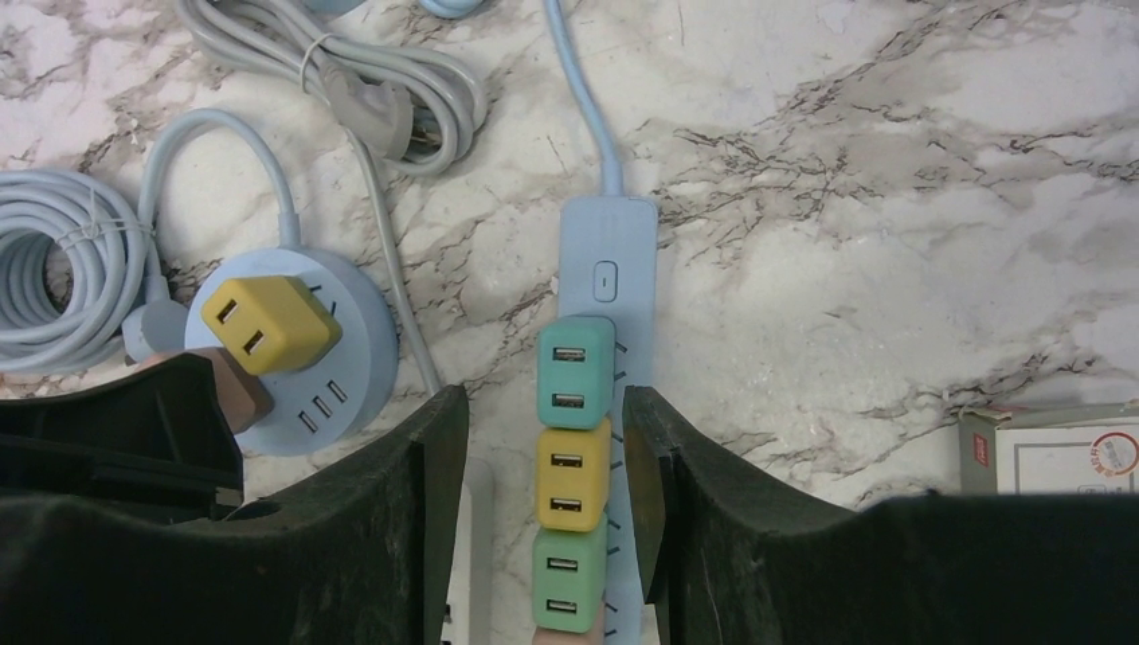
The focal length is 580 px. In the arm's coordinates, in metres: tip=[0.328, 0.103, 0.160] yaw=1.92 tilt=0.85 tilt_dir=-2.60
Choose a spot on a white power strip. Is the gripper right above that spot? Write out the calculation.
White power strip: pixel (468, 591)
Going straight down, the gripper lands at: (594, 365)
Gap right in the picture ≈ -0.072 m
Gap up in the picture ≈ -0.119 m
Picture right, in the arm's axes = (cos(yaw), sin(yaw)) = (cos(1.92), sin(1.92)) = (-0.342, 0.940)
Picture up, in the arm's axes = (-sin(yaw), cos(yaw)) = (-0.940, -0.342)
Move = gap right × picture right + gap up × picture up = -0.072 × (-0.342, 0.940) + (-0.119) × (-0.940, -0.342) = (0.136, -0.027) m
Goal = tip + move = (0.328, 0.103) + (0.136, -0.027) = (0.464, 0.076) m
Length of the move = √(0.136² + (-0.027)²) = 0.139 m
Lined up (within 0.02 m)? 0.139 ≥ 0.02, so no
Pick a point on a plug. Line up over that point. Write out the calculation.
Plug: pixel (571, 496)
Going straight down, the gripper lands at: (594, 365)
Gap right in the picture ≈ -0.009 m
Gap up in the picture ≈ -0.052 m
Picture right, in the arm's axes = (cos(yaw), sin(yaw)) = (cos(1.92), sin(1.92)) = (-0.342, 0.940)
Picture up, in the arm's axes = (-sin(yaw), cos(yaw)) = (-0.940, -0.342)
Move = gap right × picture right + gap up × picture up = -0.009 × (-0.342, 0.940) + (-0.052) × (-0.940, -0.342) = (0.052, 0.009) m
Goal = tip + move = (0.328, 0.103) + (0.052, 0.009) = (0.380, 0.112) m
Length of the move = √(0.052² + 0.009²) = 0.053 m
Already lined up (within 0.02 m)? 0.053 ≥ 0.02, so no
